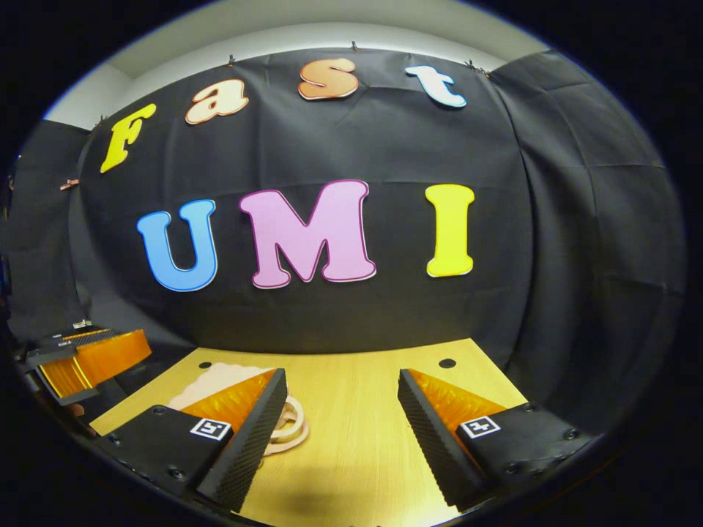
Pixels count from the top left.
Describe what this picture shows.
A fisheye view shows two black and orange gripper fingers over a light wooden table, with colorful letters spelling "Fast UMI" on a black curtain behind it and another black and orange device at the left.
Depth of the spot at (165, 198) from the viewer in cm?
56.2
How far does the table at (371, 388) lie from the point of view of this shot in cm?
58.0
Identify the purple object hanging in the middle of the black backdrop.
It is a large decorative letter M.
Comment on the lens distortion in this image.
The image has strong fisheye distortion, with curved lines and dark, rounded corners.
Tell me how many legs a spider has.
A spider normally has eight legs.
